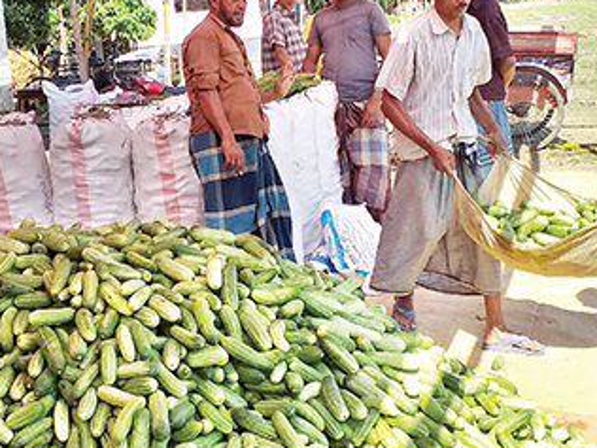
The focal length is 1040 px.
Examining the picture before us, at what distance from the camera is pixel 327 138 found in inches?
292

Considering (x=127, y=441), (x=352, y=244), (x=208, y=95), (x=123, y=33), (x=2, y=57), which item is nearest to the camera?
(x=127, y=441)

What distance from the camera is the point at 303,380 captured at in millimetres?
3504

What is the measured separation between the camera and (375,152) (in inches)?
314

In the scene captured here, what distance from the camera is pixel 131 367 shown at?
327cm

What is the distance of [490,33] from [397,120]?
84.8 inches

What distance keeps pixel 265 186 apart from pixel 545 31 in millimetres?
7266

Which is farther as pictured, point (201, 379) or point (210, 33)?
point (210, 33)

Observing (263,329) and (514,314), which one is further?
(514,314)

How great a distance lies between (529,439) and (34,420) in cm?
199

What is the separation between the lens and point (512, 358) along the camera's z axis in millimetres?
5623

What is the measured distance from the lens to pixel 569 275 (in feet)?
17.7

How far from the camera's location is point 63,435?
3183mm

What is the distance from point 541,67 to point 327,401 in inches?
354

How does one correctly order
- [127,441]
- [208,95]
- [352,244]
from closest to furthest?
1. [127,441]
2. [208,95]
3. [352,244]

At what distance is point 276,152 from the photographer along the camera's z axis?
6.57 m

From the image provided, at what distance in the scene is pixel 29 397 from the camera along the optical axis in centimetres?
327

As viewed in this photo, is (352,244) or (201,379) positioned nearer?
(201,379)

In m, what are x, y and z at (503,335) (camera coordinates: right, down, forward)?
(1.11, 0.61, 5.77)

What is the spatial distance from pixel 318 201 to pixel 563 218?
65.9 inches

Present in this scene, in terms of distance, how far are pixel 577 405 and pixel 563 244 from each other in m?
0.78

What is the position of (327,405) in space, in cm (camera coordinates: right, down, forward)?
(10, 61, 351)

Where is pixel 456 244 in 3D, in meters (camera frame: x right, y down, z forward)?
(0.84, 0.11, 5.69)
